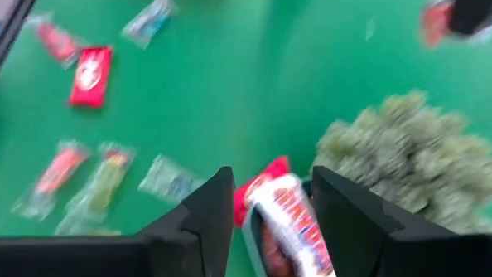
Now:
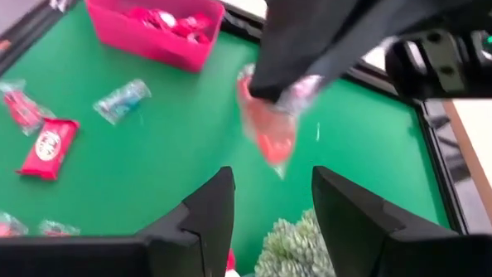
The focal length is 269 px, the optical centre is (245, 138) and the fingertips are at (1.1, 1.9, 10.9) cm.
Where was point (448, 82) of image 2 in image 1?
out of view
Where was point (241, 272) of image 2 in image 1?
[300, 173]
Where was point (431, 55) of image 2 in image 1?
out of view
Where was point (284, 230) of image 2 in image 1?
[340, 130]
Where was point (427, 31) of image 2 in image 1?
out of view
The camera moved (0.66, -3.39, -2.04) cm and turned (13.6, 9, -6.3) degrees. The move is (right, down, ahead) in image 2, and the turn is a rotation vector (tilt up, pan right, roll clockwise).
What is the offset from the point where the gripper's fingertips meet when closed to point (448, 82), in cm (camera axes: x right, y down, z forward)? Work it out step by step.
Match in image 1: out of view, so can't triangulate
Depth ≈ 13.4 cm
Right of the camera = (x − centre x) × depth / focal length = (448 − 245) × 13.4 / 269 = 10.1 cm
Down from the camera = (y − centre y) × depth / focal length = (82 − 138) × 13.4 / 269 = -2.8 cm
Offset = (right, down, depth) − fingertips = (10.1, -2.8, 13.4) − (1.1, 1.9, 10.9) = (9.0, -4.7, 2.5) cm
Is that point where the fingertips would close? no
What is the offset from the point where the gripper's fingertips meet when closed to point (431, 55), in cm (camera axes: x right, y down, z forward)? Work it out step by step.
Match in image 1: out of view, so can't triangulate
Depth ≈ 12.6 cm
Right of the camera = (x − centre x) × depth / focal length = (431 − 245) × 12.6 / 269 = 8.7 cm
Down from the camera = (y − centre y) × depth / focal length = (55 − 138) × 12.6 / 269 = -3.9 cm
Offset = (right, down, depth) − fingertips = (8.7, -3.9, 12.6) − (1.1, 1.9, 10.9) = (7.6, -5.8, 1.7) cm
Is that point where the fingertips would close? no
